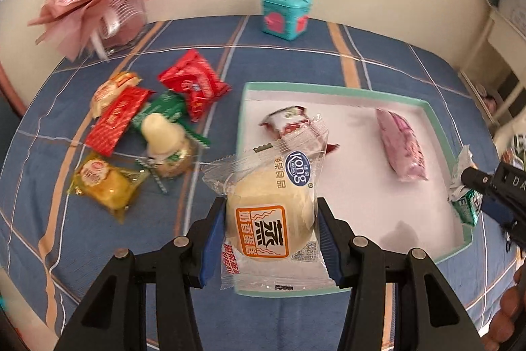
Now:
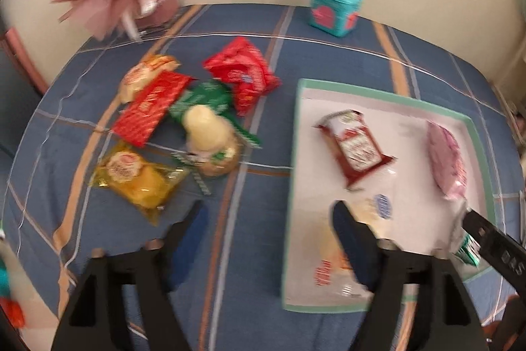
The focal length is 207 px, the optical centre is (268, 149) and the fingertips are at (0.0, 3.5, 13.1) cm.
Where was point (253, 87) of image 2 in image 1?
[203, 94]
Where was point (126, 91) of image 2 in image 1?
[95, 107]
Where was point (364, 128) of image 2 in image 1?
[307, 121]
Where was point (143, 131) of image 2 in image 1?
[111, 142]
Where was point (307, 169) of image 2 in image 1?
[252, 164]
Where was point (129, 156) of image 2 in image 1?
[98, 163]
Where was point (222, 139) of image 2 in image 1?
[175, 142]
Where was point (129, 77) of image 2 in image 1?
[98, 94]
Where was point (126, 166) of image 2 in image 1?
[96, 171]
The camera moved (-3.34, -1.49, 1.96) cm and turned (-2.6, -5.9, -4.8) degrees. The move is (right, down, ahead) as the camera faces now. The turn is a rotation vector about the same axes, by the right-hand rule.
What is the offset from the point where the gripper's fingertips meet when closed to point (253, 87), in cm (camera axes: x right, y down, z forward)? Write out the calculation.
Match in image 1: (203, 94)
Lens distortion: too large to triangulate
Depth by eye ≈ 22.7 cm
Right of the camera ≈ -1.7 cm
Down from the camera ≈ -7.1 cm
Offset = (right, down, depth) - fingertips = (-1.7, -7.1, 22.7) - (0.0, 3.5, 13.1) = (-1.7, -10.6, 9.6) cm
Between the fingers? no
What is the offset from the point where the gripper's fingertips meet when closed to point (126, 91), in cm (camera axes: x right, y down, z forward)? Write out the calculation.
Match in image 1: (95, 107)
Lens distortion: too large to triangulate
Depth by eye ≈ 23.4 cm
Right of the camera ≈ -20.1 cm
Down from the camera ≈ -8.2 cm
Offset = (right, down, depth) - fingertips = (-20.1, -8.2, 23.4) - (0.0, 3.5, 13.1) = (-20.1, -11.7, 10.3) cm
Between the fingers? no
